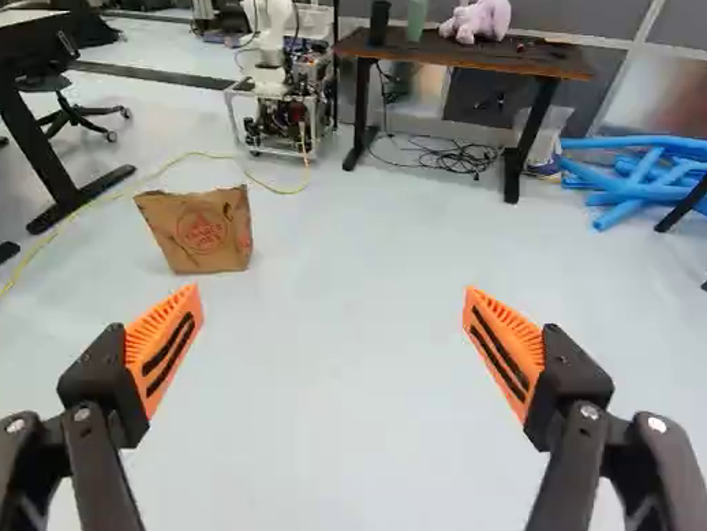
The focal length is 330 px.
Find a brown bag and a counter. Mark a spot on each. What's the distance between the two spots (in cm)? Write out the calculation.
Brown bag: pixel (201, 231), depth ≈ 122.2 cm
Counter: pixel (437, 51), depth ≈ 143.2 cm
Offset across the image ≈ 123.6 cm
Depth offset = 143.2 - 122.2 = 21.0 cm
Distance = √(offset across the image² + depth offset²) = √(123.6² + 21.0²) = 125.4 cm
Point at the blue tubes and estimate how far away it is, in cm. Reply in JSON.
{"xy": [655, 175], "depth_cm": 155.3}
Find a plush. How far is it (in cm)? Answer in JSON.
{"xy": [478, 17], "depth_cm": 148.8}
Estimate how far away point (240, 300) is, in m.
1.192
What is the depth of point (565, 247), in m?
1.394
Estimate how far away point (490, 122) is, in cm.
200.1
